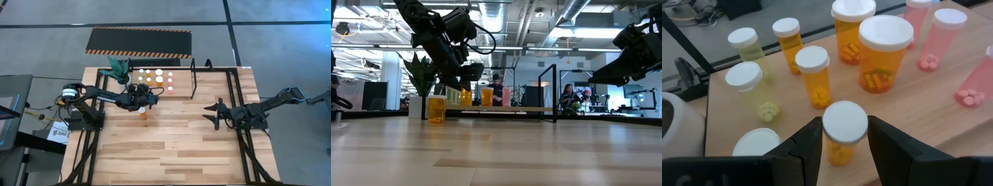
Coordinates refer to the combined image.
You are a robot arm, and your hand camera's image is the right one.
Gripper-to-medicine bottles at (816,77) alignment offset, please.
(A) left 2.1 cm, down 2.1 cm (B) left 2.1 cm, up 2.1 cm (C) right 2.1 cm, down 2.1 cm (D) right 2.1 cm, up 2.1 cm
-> B
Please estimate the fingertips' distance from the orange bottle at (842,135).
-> 2.0 cm.
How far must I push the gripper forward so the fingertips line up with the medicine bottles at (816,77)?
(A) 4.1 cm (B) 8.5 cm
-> A
